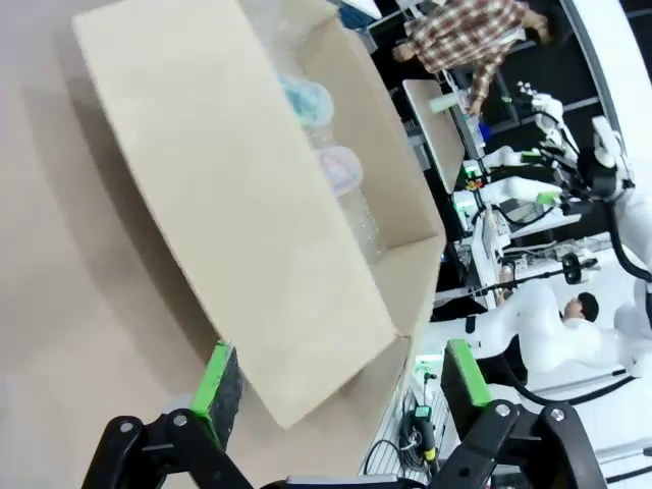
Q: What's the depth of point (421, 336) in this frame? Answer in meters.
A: 0.368 metres
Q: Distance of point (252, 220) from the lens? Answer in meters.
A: 0.248 metres
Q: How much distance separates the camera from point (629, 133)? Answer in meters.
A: 3.177 metres
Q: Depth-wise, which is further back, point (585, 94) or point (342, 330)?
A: point (585, 94)
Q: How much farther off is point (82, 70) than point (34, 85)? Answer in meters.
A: 0.037 metres
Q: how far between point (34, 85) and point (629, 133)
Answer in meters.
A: 5.024 metres
